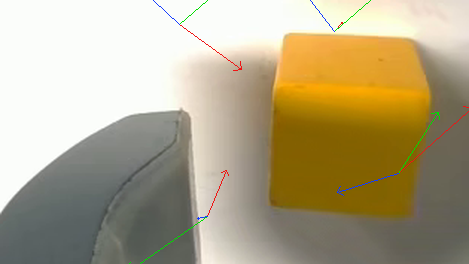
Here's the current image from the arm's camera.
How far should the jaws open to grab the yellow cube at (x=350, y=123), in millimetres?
40 mm

